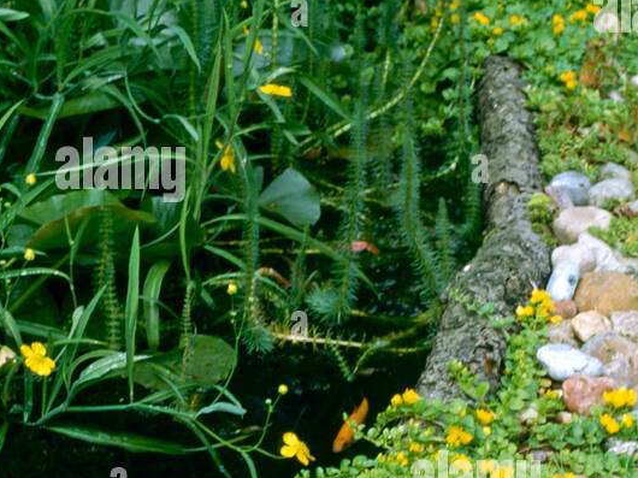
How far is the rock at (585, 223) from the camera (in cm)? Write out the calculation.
Endpoints: (554, 234), (610, 212)
Actual size ≈ 14.2 cm
Apparent size = √((610 - 554)² + (234 - 212)²) = 60 px
Focal length ≈ 1660 px
Depth = focal length · actual size / apparent size = 1660 · 14.2 / 60 = 392.9 cm
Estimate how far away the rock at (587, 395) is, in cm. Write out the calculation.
Endpoints: (561, 387), (621, 387)
Actual size ≈ 11.9 cm
Apparent size = 621 - 561 = 60 px
Depth = focal length · actual size / apparent size = 1660 · 11.9 / 60 = 329.2 cm
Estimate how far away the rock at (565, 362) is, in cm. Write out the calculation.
Endpoints: (536, 353), (602, 372)
Actual size ≈ 14.2 cm
Apparent size = √((602 - 536)² + (372 - 353)²) = 69 px
Depth = focal length · actual size / apparent size = 1660 · 14.2 / 69 = 341.6 cm
